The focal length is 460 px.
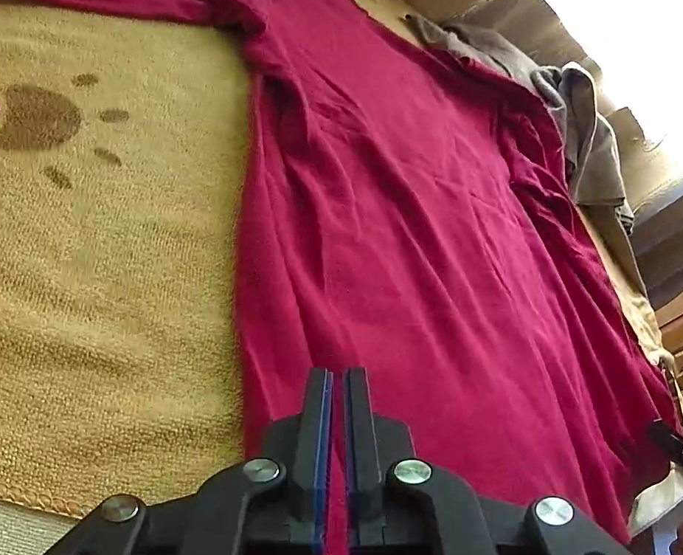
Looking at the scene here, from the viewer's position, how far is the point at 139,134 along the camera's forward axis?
0.565 ft

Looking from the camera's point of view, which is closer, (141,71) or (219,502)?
(219,502)

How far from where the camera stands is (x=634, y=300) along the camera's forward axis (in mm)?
597

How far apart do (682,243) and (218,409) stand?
1.286 metres

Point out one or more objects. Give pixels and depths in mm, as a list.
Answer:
- yellow paw-print blanket [1, 259]: 113 mm
- long-sleeved crimson shirt [406, 200]: 261 mm

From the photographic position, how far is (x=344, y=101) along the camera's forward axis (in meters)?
0.280

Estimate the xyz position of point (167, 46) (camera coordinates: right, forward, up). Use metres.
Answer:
(-0.095, 0.208, 0.124)

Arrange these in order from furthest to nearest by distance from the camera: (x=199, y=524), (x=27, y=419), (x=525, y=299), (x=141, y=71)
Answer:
(x=525, y=299) → (x=141, y=71) → (x=27, y=419) → (x=199, y=524)

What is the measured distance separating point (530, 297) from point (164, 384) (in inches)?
10.81

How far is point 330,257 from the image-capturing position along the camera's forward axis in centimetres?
20.1

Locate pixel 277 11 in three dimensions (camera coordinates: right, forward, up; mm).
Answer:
(-48, 296, 199)

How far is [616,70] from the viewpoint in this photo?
0.649 meters

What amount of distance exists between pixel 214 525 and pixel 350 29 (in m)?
0.405

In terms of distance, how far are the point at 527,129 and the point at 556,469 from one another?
385 mm

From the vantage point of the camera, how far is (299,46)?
0.286 m

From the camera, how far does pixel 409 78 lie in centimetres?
39.2

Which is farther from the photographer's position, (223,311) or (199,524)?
(223,311)

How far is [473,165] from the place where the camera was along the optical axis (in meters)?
0.375
